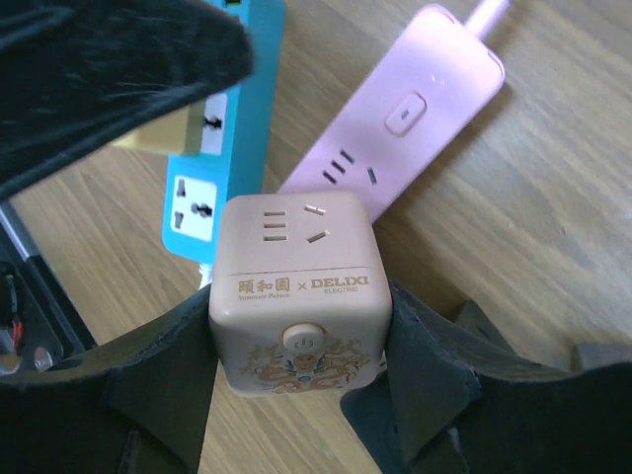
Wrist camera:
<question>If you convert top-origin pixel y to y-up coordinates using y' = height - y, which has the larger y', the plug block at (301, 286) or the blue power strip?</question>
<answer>the blue power strip</answer>
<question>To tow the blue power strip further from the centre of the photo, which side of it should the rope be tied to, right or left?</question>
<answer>left</answer>
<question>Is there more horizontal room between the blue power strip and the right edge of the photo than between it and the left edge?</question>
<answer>yes</answer>
